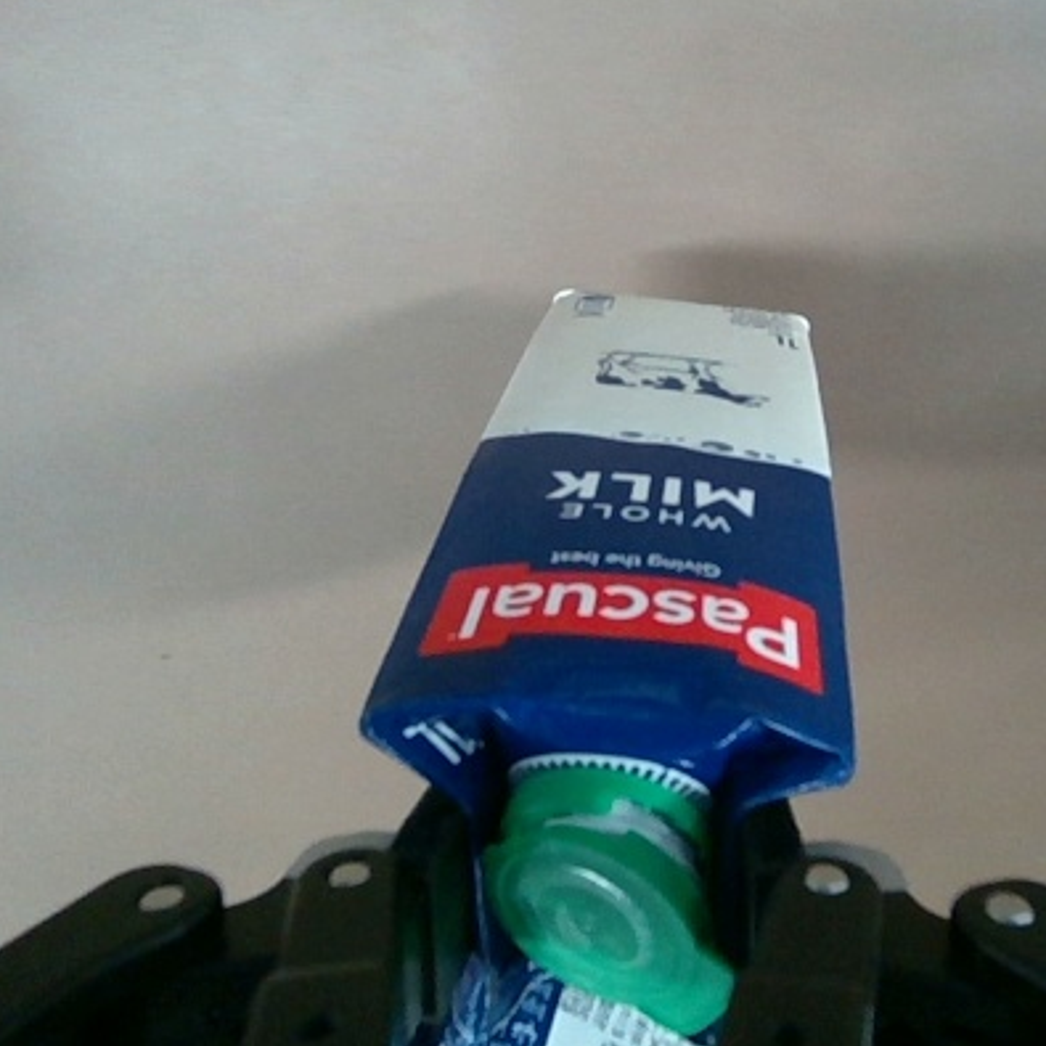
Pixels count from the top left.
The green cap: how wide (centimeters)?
2.9

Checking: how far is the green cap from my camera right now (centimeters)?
12.4

